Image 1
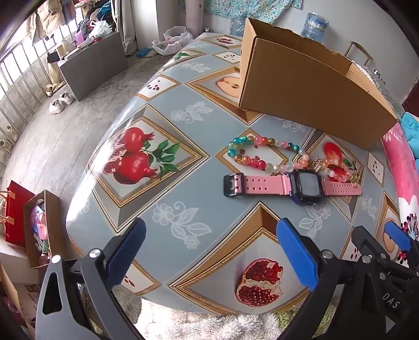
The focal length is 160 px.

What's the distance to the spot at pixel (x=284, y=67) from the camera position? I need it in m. 0.140 m
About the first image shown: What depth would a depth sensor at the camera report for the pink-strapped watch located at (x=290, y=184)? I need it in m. 0.160 m
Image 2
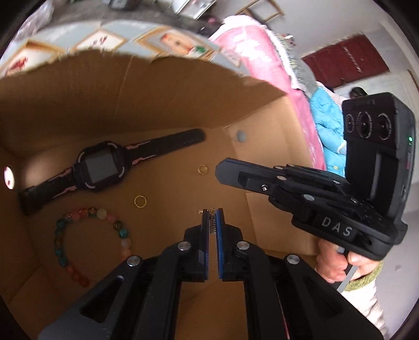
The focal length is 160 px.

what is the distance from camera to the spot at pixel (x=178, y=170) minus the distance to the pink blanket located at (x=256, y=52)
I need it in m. -0.194 m
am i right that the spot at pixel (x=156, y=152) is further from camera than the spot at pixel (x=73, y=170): yes
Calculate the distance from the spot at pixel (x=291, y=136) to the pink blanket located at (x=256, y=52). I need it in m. 0.400 m
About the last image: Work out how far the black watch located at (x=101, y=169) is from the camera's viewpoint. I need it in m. 0.121 m
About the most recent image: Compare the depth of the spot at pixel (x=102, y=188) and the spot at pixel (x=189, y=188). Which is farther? the spot at pixel (x=189, y=188)
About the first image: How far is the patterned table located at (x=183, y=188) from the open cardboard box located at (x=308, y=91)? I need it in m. 0.198 m
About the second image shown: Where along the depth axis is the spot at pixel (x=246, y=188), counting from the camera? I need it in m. 0.115 m
